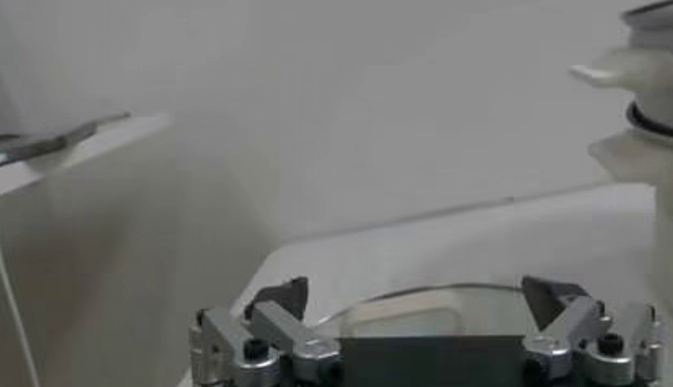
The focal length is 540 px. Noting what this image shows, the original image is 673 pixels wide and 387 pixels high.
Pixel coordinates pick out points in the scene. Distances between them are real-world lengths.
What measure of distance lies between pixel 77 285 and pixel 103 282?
45mm

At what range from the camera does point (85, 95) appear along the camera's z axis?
764 millimetres

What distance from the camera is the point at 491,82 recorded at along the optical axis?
0.650m

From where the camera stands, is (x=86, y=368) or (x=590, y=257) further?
(x=86, y=368)

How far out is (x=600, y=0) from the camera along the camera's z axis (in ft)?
1.955

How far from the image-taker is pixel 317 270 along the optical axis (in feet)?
2.083

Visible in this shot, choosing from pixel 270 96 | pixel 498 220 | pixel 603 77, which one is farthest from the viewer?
pixel 270 96

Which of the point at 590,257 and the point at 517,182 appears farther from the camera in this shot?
the point at 517,182

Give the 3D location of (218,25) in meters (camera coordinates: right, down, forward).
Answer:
(-0.151, -0.218, 0.698)

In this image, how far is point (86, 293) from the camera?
2.827 ft

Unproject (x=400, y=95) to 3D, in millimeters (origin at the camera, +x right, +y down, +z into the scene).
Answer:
(83, -126, 678)

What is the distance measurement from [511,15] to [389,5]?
14.9 centimetres

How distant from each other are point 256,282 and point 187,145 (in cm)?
22.7

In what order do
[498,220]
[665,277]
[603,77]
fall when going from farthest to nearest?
[498,220] → [665,277] → [603,77]

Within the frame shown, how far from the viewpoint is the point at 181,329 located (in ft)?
2.784

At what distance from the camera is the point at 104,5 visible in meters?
0.721

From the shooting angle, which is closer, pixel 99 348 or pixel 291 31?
pixel 291 31

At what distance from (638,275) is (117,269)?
27.79 inches

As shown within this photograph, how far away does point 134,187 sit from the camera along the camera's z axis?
0.792 m

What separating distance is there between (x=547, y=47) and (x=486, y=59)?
0.073 metres

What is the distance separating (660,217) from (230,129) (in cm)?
54.0

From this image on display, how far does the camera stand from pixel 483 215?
0.668 m

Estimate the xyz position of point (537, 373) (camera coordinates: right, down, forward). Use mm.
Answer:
(55, 49, 146)
